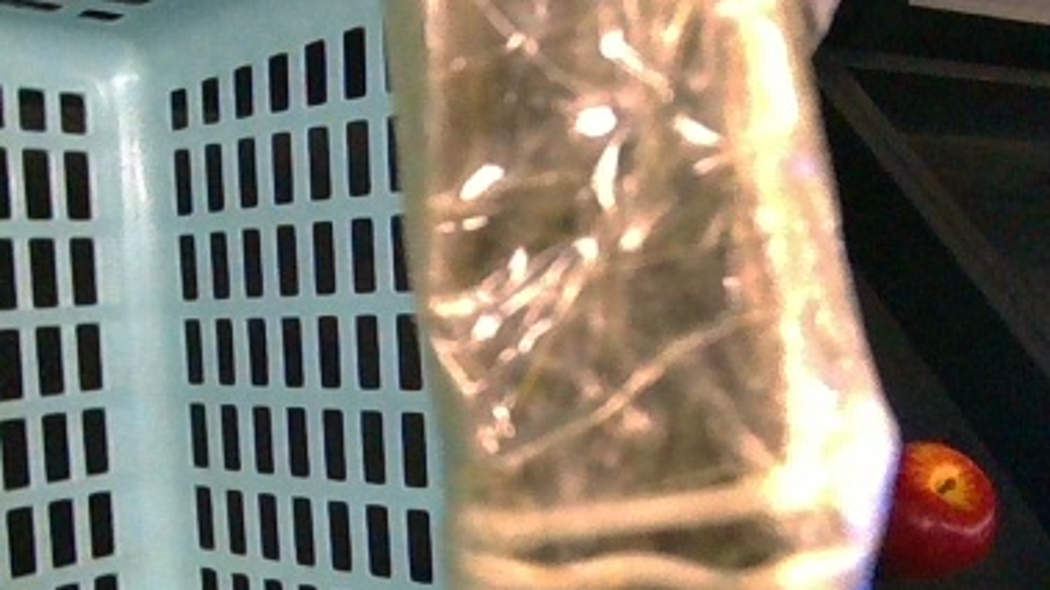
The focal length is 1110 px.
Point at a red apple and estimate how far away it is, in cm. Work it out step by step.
Location: (943, 497)
Opposite edges: (930, 578), (956, 451)
Apparent size = √((956 - 930)² + (578 - 451)²) = 130 px
Real size ≈ 7.9 cm
Depth = focal length · real size / apparent size = 1110 · 7.9 / 130 = 67.5 cm
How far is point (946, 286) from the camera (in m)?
0.853
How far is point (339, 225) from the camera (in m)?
0.290
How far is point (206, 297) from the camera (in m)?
0.323
